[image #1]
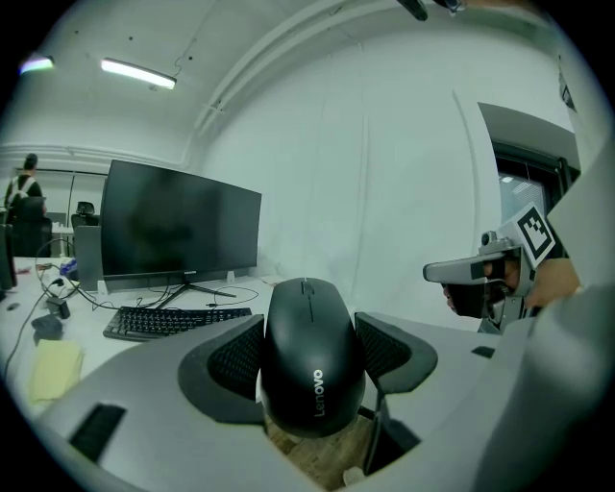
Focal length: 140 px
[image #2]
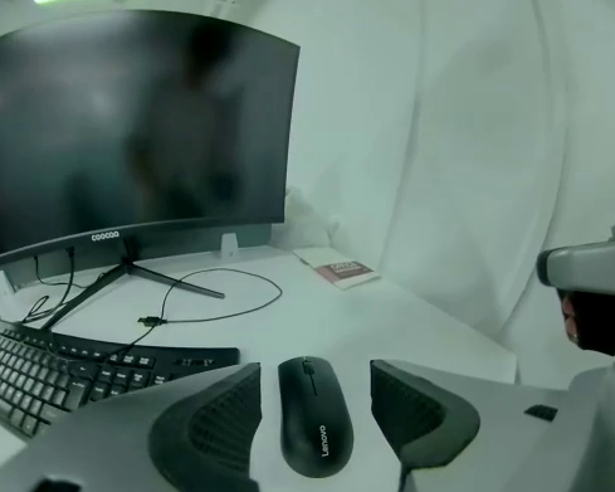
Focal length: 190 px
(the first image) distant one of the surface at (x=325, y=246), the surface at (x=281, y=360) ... the surface at (x=325, y=246)
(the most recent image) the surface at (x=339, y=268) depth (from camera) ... 44.9 centimetres
